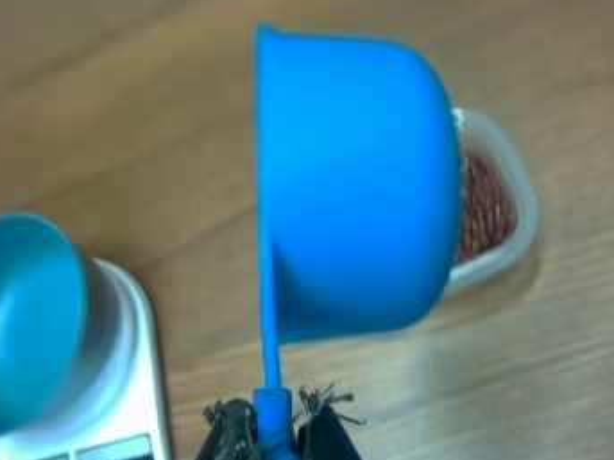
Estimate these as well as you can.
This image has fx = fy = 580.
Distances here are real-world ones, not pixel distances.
The distance separating the spot at (x=582, y=346) and the spot at (x=17, y=111) is roughly 60.0 centimeters.
Relative to the camera, the spot at (x=108, y=65) sits at a depth of 61.4 centimeters.
From the look of it, the spot at (x=532, y=129) is 44.7 centimeters from the camera.
Comparing how far the spot at (x=77, y=43) and the spot at (x=582, y=346) are from the camera, the farther is the spot at (x=77, y=43).
The distance between the lens and the spot at (x=170, y=296) is 49.7 centimeters.
